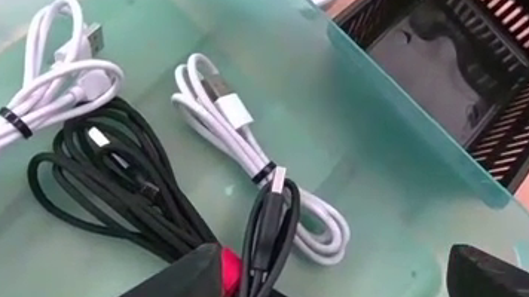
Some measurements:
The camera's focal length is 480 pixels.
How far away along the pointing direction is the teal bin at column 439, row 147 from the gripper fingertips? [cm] 10.6
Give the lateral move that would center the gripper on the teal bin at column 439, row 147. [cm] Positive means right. +5.3
